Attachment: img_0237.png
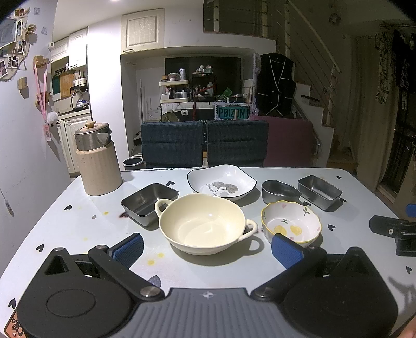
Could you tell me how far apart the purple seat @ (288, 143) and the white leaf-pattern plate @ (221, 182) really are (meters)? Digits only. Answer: 1.6
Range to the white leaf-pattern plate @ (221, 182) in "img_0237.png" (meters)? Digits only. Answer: 0.6
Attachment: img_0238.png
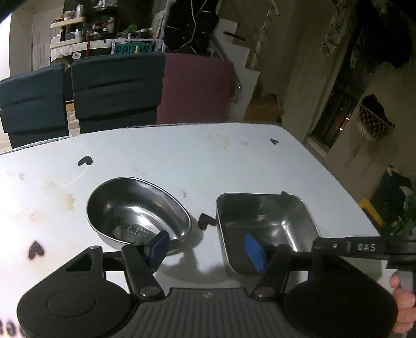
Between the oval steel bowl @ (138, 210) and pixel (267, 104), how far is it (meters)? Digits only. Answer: 2.6
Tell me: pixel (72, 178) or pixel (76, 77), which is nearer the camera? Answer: pixel (72, 178)
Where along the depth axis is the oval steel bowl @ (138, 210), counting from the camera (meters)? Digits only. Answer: 0.2
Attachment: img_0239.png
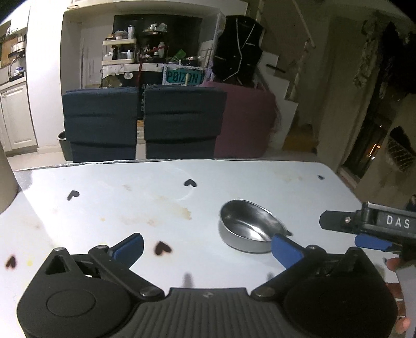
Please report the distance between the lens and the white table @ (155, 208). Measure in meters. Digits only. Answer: 0.3
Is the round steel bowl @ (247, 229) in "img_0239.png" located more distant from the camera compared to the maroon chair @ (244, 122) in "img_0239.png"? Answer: nope
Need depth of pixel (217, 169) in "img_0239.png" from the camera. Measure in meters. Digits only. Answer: 0.5
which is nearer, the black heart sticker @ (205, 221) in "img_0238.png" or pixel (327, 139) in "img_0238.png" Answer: black heart sticker @ (205, 221) in "img_0238.png"
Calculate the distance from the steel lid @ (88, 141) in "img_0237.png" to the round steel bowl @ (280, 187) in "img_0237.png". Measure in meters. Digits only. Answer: 0.6
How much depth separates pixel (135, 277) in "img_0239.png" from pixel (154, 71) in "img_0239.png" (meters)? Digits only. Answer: 1.4
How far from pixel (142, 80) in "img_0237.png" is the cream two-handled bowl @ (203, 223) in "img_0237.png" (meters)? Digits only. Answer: 2.3
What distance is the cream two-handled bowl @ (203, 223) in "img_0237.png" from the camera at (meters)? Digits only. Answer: 0.4
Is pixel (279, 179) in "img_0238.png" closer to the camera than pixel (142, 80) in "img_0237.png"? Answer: yep
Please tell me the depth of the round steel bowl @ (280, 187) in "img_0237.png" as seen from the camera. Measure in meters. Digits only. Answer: 0.5
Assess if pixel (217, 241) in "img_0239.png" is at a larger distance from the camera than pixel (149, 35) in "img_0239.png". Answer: nope
